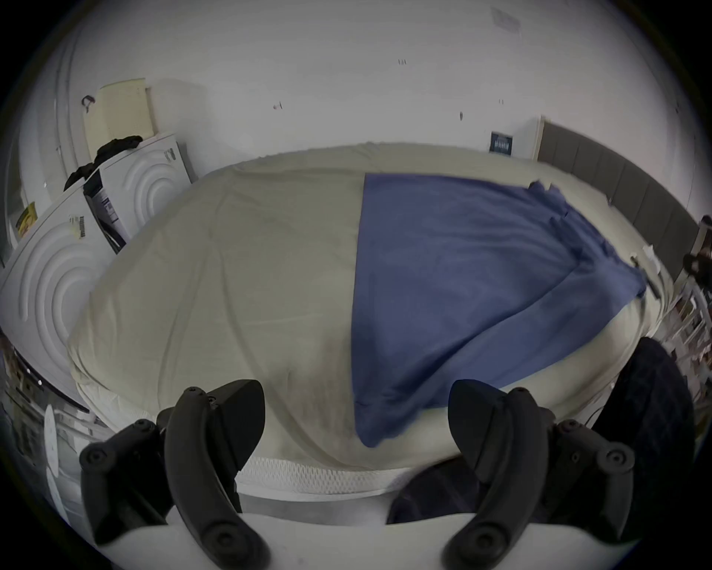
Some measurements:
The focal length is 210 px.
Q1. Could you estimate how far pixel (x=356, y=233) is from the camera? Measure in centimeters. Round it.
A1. 30 cm

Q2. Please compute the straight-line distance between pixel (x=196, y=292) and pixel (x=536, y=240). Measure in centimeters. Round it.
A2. 55 cm

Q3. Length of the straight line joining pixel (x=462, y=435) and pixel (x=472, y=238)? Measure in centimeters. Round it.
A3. 28 cm

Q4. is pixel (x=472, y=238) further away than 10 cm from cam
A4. yes

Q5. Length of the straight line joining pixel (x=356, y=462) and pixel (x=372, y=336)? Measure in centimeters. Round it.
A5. 11 cm

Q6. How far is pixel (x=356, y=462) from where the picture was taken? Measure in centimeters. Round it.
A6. 12 cm

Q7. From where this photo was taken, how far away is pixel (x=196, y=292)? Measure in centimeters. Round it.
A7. 24 cm

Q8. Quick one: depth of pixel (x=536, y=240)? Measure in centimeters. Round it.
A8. 27 cm

